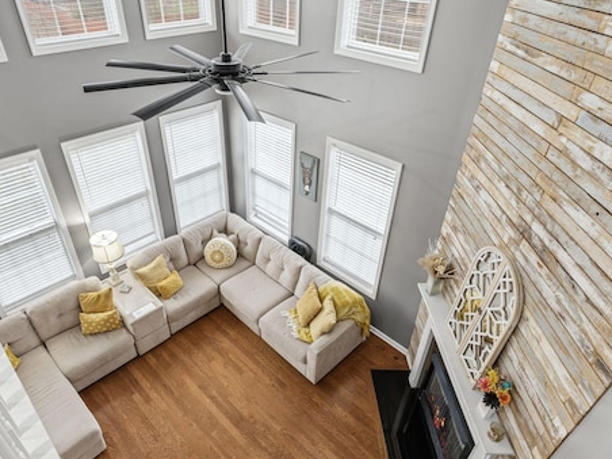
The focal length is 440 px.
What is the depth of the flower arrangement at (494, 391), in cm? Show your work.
Edges: (488, 369), (504, 406)
True size ~ 28.2 cm
Apparent size = sqrt((504 - 488)**2 + (406 - 369)**2) = 40 px
Distance from the camera = focal length * true size / apparent size = 440 * 28.2 / 40 = 310.2 cm
